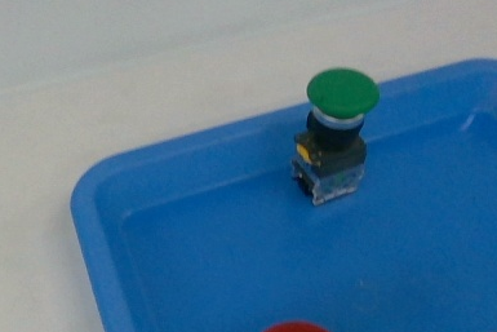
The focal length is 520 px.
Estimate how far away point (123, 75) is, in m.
0.42
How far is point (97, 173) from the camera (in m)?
0.31
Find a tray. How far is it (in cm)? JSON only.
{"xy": [478, 226], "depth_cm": 31.9}
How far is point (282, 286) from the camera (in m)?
0.29
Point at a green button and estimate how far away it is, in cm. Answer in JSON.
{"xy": [342, 92], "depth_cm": 27.6}
